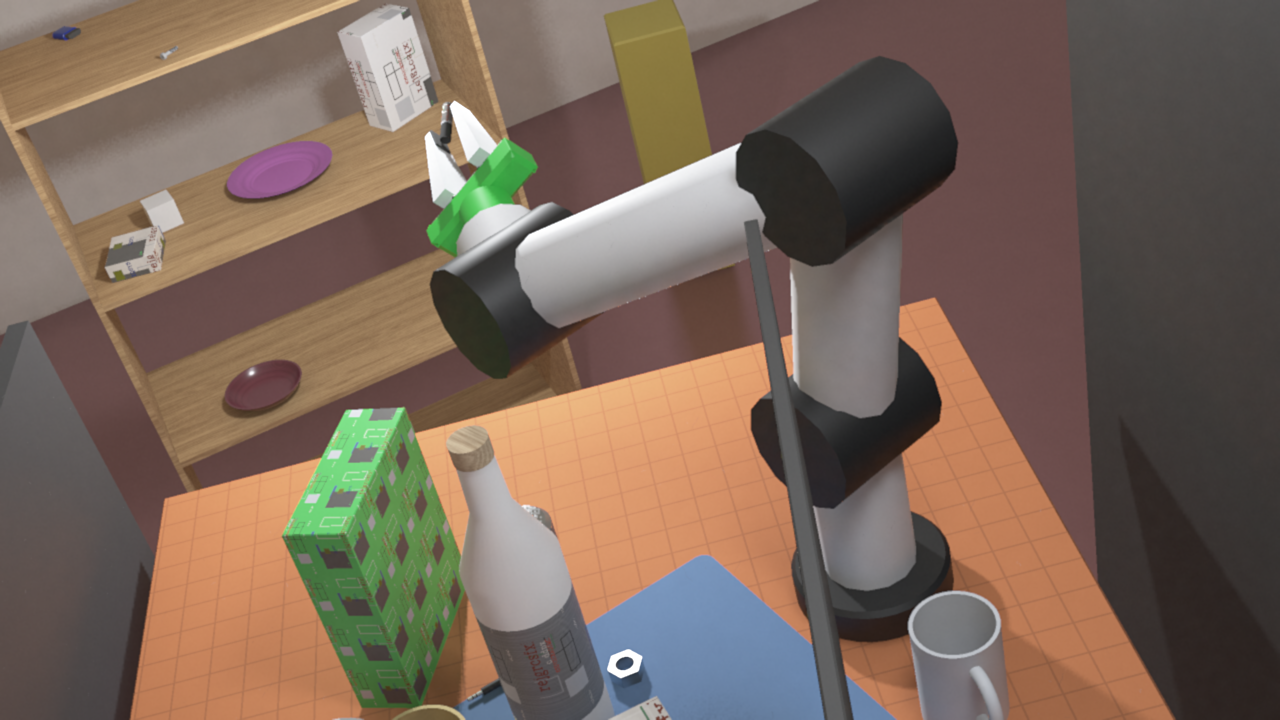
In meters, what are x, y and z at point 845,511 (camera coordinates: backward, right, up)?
(-1.221, 0.159, -0.117)

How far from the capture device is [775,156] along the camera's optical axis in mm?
1006

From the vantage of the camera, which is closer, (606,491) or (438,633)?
(438,633)

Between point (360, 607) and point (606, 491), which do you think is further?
point (606, 491)

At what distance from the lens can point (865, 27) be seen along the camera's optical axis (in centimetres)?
378.2

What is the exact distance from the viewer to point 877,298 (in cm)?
108.3

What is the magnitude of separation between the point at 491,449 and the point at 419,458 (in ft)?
0.857

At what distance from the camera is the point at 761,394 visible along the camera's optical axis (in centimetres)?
155.7

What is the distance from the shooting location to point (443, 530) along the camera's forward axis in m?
1.379

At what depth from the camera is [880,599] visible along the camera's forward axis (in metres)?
1.257

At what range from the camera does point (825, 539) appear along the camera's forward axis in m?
1.259

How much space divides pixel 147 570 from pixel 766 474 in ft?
2.187

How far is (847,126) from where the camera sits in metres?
0.994

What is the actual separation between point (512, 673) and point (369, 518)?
0.563 ft

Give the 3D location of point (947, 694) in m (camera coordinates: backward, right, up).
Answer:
(-1.145, 0.223, -0.242)

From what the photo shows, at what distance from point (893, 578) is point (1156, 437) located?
0.420 m

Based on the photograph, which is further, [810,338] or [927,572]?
[927,572]
